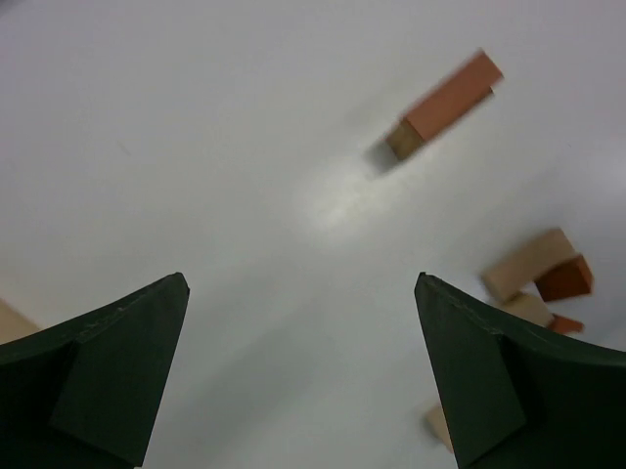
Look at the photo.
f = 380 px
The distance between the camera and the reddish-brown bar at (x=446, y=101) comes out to 0.298 m.
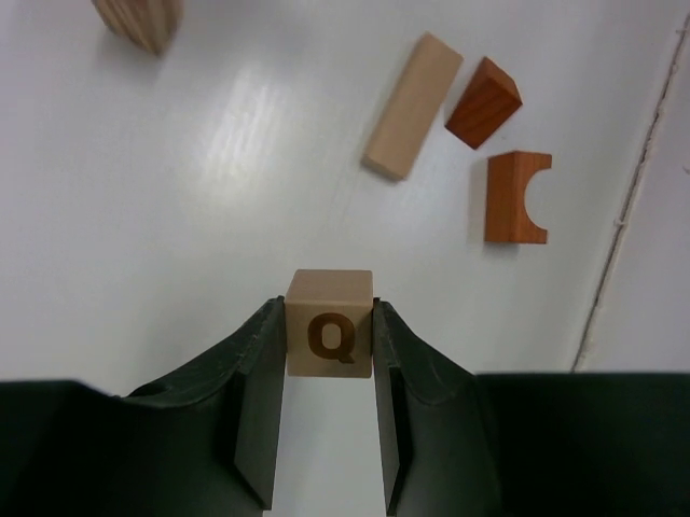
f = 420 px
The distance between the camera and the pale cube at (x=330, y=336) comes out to 0.139 m.
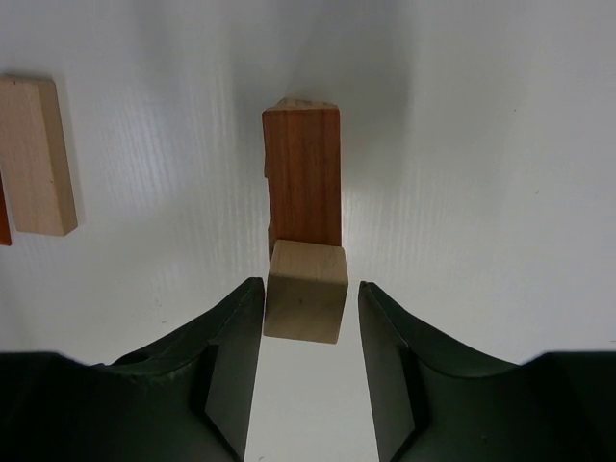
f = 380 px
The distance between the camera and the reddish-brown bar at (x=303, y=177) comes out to 0.153 m.
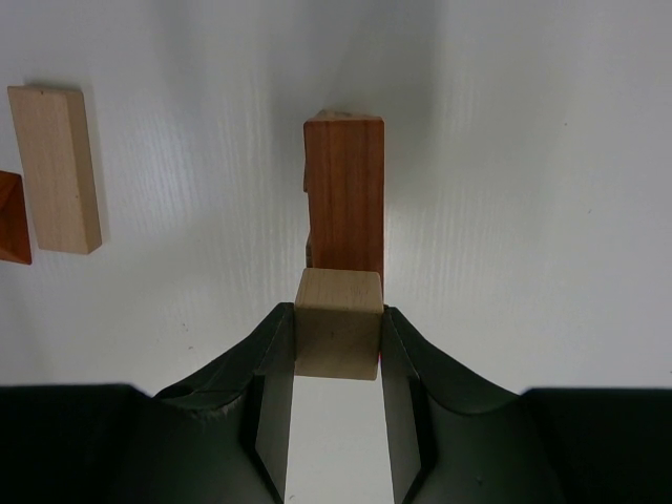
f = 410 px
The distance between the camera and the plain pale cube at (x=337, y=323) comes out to 0.138 m.
